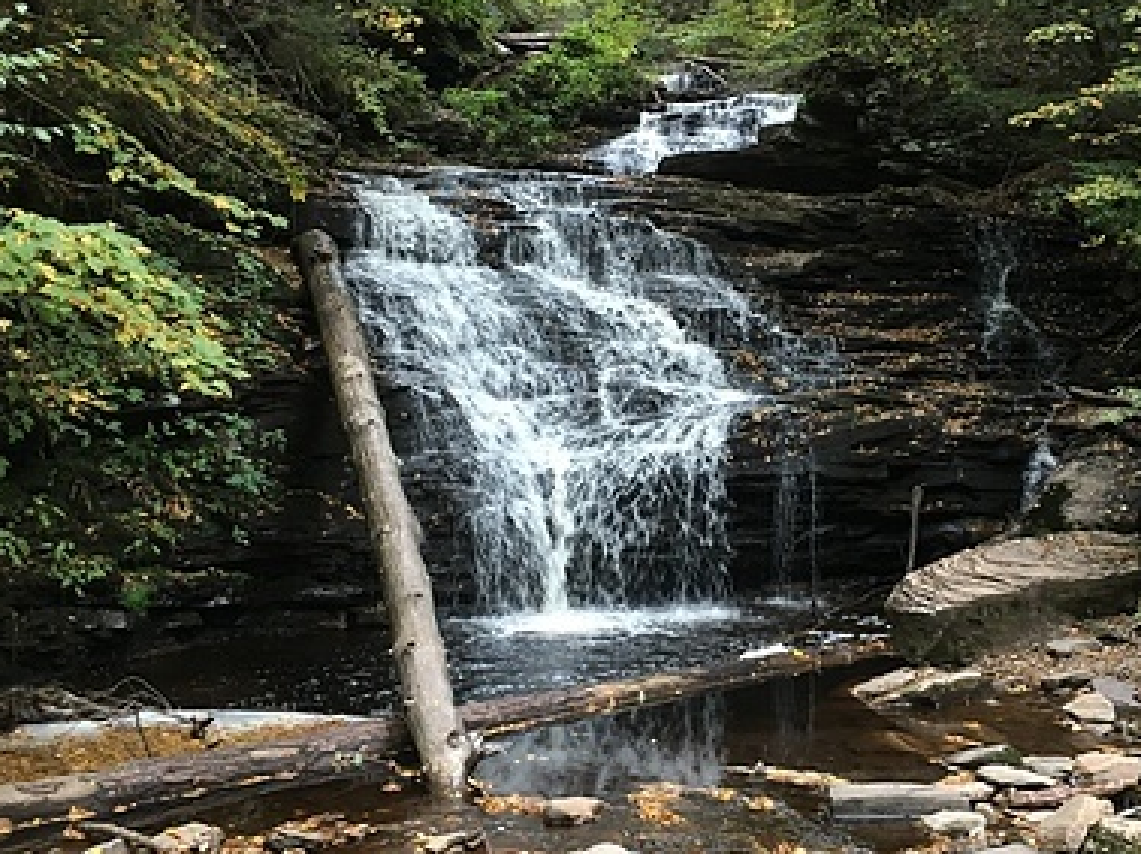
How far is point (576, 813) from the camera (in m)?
5.39
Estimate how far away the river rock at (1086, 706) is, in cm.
696.5
